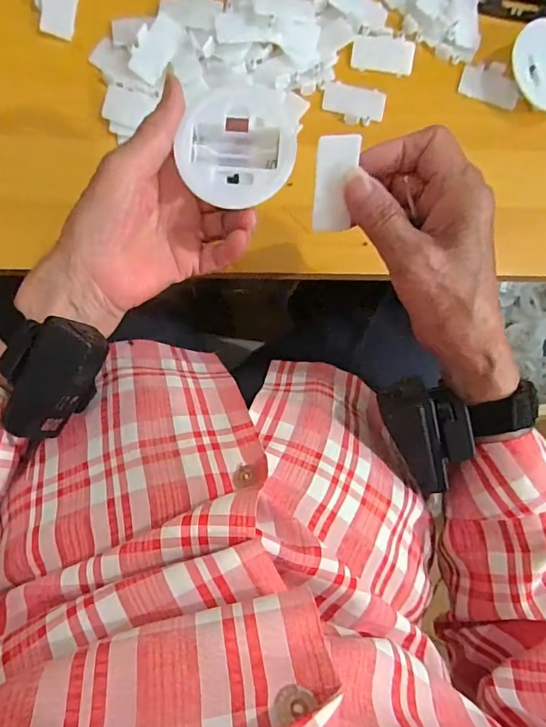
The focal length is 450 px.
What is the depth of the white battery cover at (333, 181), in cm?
24.9
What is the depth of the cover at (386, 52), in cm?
34.5
